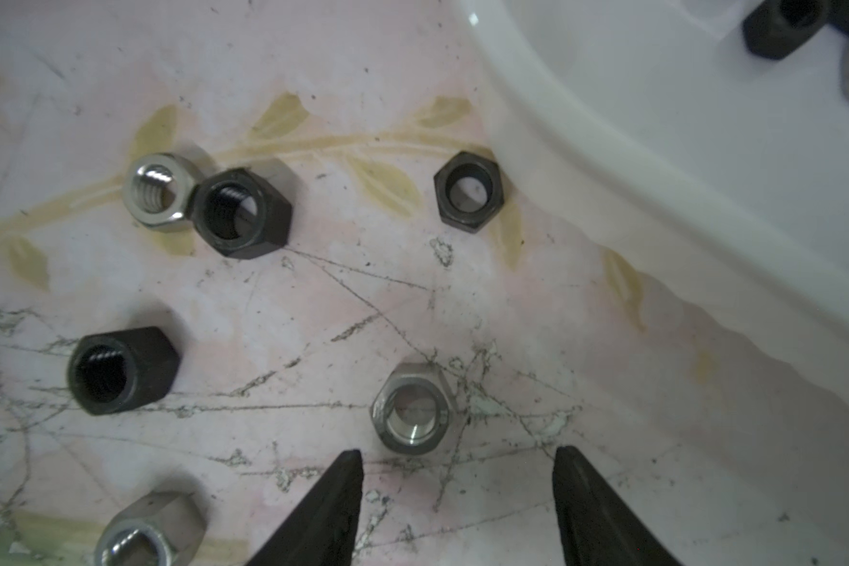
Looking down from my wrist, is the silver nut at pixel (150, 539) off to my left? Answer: yes
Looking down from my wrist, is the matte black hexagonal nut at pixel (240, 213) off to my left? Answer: yes
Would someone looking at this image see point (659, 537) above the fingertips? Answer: no
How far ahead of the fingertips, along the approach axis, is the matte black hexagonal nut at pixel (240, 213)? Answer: 1.8 inches
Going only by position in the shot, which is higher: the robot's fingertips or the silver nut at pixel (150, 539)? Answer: the robot's fingertips
